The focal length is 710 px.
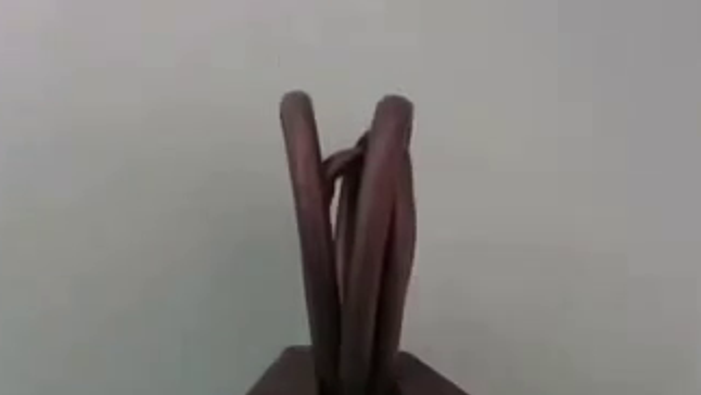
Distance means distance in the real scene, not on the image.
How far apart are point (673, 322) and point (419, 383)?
5.9cm

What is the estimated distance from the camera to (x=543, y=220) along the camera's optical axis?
0.126 metres

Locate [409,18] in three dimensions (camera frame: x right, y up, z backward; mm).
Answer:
(10, 31, -128)

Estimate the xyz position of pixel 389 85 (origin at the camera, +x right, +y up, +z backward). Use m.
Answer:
(0.006, 0.019, -0.126)

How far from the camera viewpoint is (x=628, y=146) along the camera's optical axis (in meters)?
0.130

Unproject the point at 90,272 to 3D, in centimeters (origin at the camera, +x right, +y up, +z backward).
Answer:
(-4.4, -1.3, -11.5)

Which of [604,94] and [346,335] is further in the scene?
[604,94]

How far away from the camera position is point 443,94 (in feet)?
0.417

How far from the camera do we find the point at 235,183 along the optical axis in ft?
0.393

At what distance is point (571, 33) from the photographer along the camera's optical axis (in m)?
0.132

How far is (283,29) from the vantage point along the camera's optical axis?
0.125 metres

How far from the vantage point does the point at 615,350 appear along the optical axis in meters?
0.124

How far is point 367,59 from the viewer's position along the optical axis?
12.6cm

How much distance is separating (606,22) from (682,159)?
2.8cm

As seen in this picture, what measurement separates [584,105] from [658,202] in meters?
0.022

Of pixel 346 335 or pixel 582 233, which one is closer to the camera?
pixel 346 335

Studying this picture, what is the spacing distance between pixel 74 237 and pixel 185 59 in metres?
0.036

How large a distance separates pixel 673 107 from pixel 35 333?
0.388 feet

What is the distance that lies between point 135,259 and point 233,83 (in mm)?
35

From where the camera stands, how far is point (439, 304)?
0.399 ft
